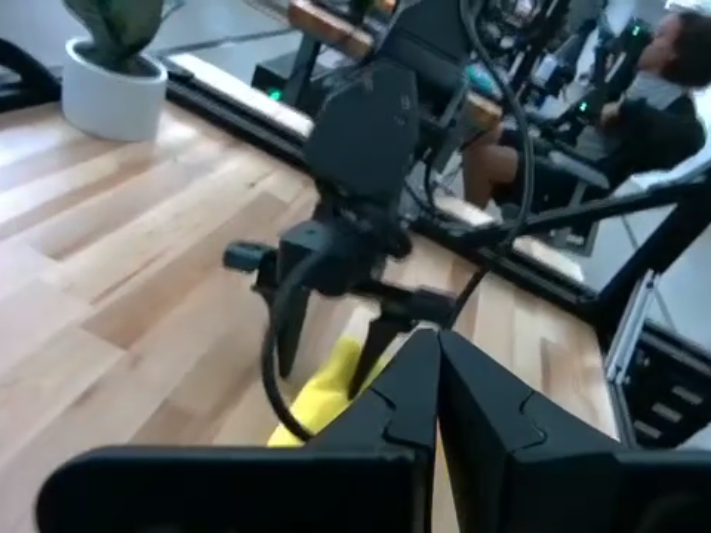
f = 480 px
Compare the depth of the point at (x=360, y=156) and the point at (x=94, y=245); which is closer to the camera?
The point at (x=360, y=156).

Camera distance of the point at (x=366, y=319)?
Approx. 49.4cm.

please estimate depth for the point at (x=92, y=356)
Approx. 35.2cm.

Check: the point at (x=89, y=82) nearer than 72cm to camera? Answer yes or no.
Yes.

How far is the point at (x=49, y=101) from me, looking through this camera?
Approx. 57.8cm.

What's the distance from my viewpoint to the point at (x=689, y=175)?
Approx. 53.9cm.

